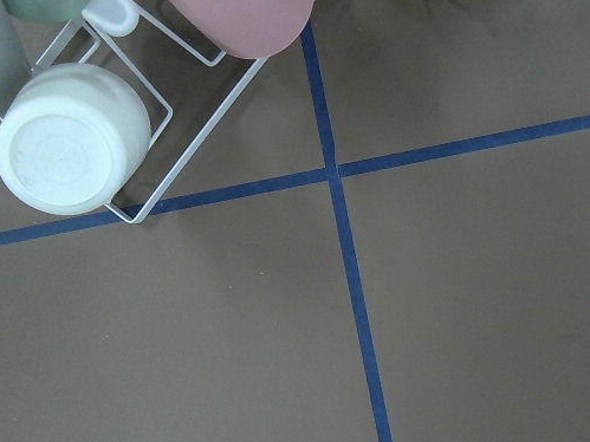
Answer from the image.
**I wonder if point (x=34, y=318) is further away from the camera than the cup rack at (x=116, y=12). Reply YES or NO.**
YES

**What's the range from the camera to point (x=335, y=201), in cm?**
Around 41cm.

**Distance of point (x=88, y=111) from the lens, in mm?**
About 265mm.

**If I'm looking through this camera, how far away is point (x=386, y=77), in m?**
The camera is 0.41m from point (x=386, y=77).

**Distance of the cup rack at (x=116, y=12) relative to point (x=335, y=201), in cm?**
Estimated: 20cm.

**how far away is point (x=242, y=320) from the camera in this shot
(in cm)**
Around 41cm.

